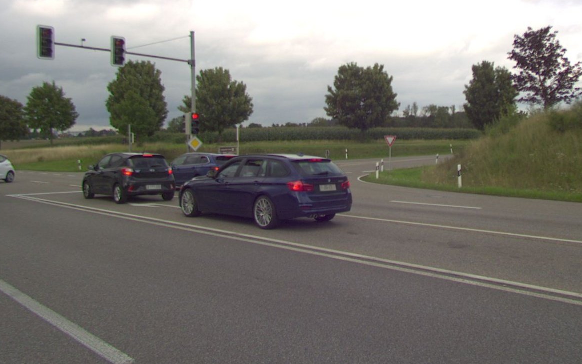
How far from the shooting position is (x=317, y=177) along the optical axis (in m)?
9.50

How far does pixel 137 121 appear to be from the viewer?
5412cm

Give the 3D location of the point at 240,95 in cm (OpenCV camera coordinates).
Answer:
(-603, -1024, 6122)

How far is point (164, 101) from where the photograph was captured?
7865cm

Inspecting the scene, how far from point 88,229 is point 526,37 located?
35.9 m

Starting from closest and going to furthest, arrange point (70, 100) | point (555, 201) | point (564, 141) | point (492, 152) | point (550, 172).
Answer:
point (555, 201) → point (550, 172) → point (564, 141) → point (492, 152) → point (70, 100)

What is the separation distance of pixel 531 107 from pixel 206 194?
32611mm

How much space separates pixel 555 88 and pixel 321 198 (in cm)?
3312

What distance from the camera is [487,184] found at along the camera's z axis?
889 inches

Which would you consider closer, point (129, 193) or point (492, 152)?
point (129, 193)

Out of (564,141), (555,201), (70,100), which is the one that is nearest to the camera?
(555,201)

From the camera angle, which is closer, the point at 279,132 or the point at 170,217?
the point at 170,217

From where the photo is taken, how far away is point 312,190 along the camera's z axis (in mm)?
9478

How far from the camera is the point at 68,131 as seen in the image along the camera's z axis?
236 feet

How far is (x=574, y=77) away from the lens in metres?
34.9

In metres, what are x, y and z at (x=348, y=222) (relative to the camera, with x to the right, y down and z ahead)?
(1.24, 0.83, 10.56)

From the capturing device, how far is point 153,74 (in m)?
77.8

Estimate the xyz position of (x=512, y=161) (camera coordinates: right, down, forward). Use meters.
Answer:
(10.80, -0.96, 23.21)

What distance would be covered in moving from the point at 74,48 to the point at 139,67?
56.0 metres

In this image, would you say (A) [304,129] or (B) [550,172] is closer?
(B) [550,172]

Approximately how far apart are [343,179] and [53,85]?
7224 centimetres

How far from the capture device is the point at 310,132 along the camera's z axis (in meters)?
75.7

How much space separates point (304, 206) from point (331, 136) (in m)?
66.2
